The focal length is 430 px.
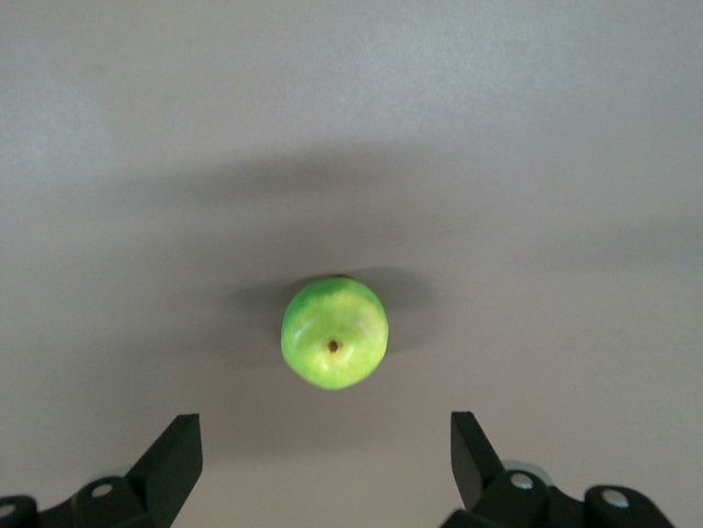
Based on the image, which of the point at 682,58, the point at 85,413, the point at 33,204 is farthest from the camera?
the point at 85,413

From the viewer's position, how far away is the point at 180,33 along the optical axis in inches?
11.56

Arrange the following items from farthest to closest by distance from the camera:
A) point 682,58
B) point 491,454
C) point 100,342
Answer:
point 100,342 → point 682,58 → point 491,454

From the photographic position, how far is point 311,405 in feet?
1.290

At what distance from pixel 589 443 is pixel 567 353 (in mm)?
104

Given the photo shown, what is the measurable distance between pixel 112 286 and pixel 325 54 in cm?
25.7

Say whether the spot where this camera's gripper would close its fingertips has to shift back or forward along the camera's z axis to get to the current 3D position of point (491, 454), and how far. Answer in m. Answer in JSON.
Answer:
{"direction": "back", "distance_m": 0.047}

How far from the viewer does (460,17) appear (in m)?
0.284

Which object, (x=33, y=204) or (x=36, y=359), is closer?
(x=33, y=204)

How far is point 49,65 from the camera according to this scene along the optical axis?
30.3cm

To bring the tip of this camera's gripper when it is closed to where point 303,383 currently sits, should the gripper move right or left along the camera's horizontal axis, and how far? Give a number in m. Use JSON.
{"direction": "left", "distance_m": 0.035}

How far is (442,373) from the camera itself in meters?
0.377

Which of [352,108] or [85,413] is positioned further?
[85,413]

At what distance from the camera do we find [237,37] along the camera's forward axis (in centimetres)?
29.3

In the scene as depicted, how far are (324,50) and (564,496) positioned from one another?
29.0cm

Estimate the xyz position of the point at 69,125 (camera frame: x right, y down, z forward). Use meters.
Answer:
(-0.214, -0.105, 0.317)

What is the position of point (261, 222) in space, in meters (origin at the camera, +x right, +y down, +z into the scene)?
(-0.073, -0.034, 0.337)

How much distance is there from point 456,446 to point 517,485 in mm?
42

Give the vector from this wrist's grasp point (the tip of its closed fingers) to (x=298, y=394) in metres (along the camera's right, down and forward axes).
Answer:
(-0.040, 0.058, 0.226)

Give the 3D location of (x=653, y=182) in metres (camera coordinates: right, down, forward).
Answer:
(0.224, -0.063, 0.315)

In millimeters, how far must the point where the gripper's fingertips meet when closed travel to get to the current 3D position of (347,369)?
140

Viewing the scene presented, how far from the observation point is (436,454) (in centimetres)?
40.7

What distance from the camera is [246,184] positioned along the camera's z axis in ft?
1.074

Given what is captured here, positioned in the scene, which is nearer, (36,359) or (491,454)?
(491,454)

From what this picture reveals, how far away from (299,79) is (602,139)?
0.223 m

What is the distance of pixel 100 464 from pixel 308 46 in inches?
17.29

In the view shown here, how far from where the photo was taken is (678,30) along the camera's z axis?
0.282 m
